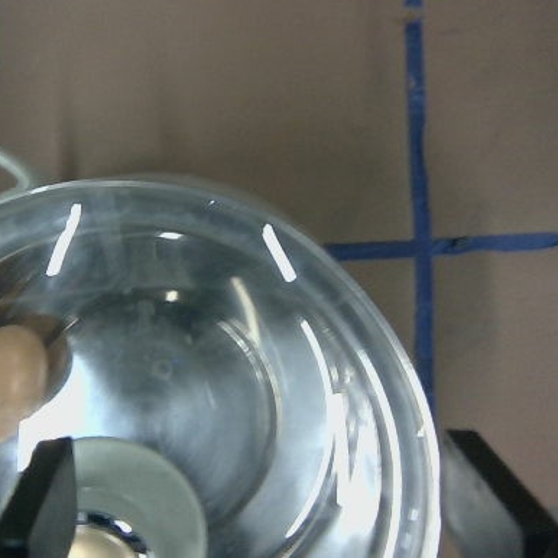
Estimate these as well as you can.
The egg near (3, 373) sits 19 centimeters from the gripper's fingertips.
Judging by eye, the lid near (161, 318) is 35 centimeters from the camera.
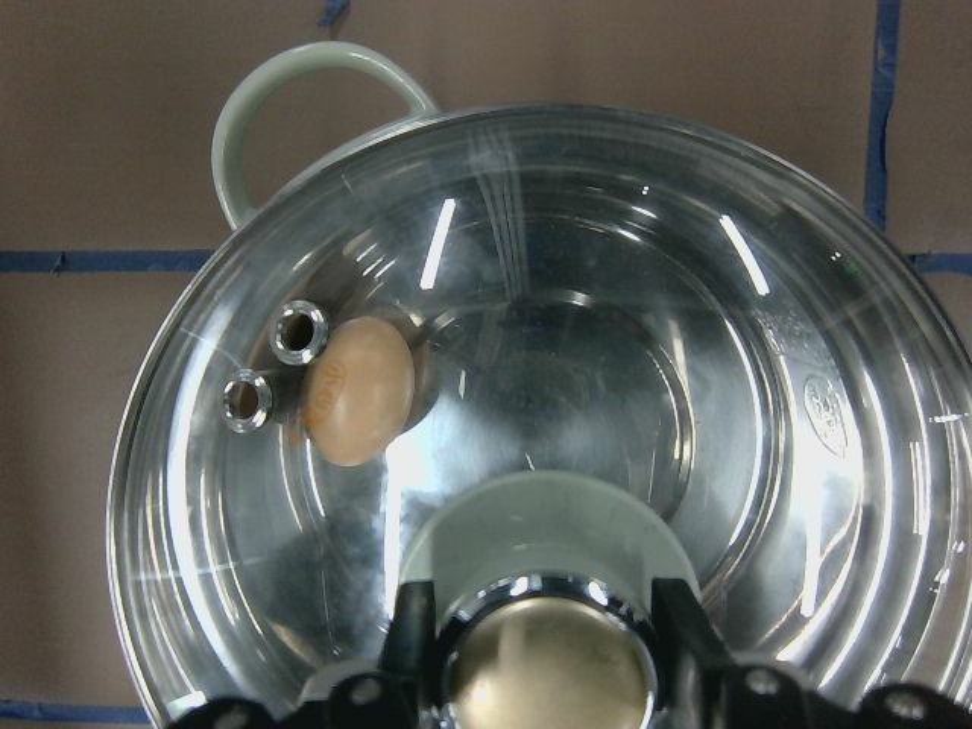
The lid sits 15 centimeters from the gripper's fingertips.
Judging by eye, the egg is 26 centimeters from the camera.
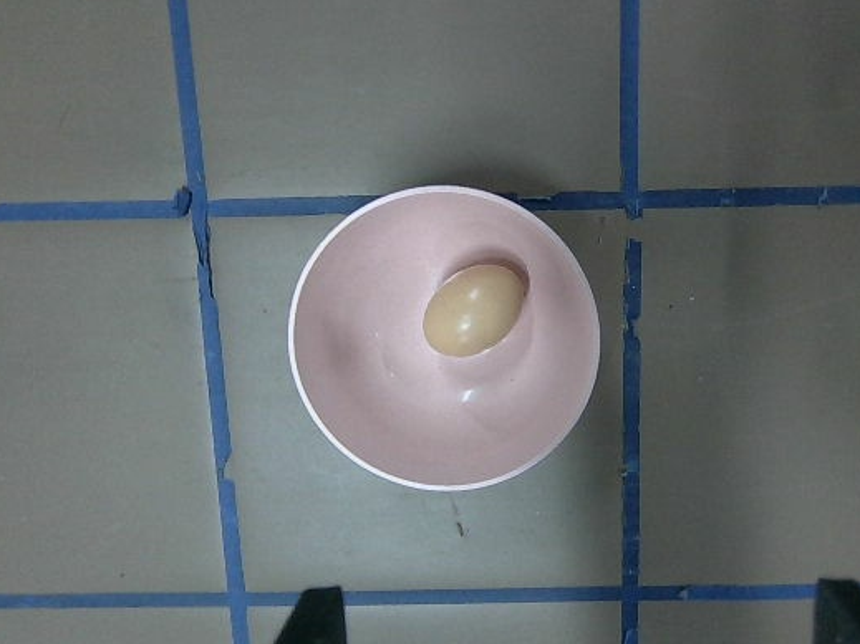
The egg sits 25 centimeters from the gripper's fingertips.
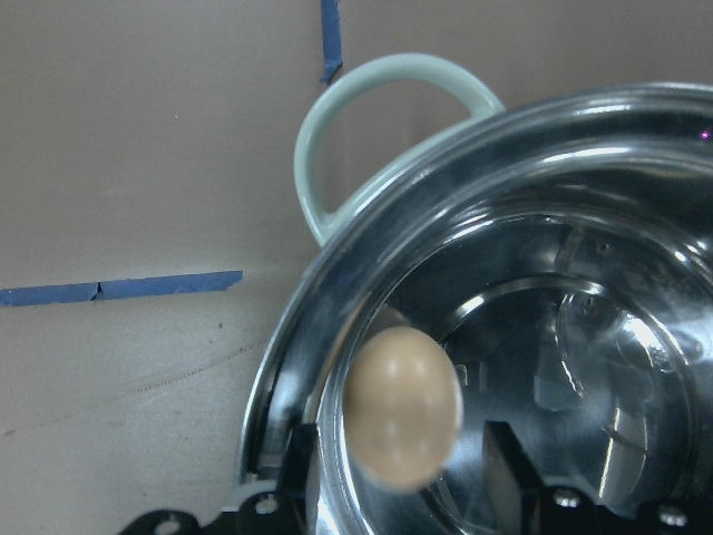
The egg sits 4 centimeters from the gripper's fingertips.
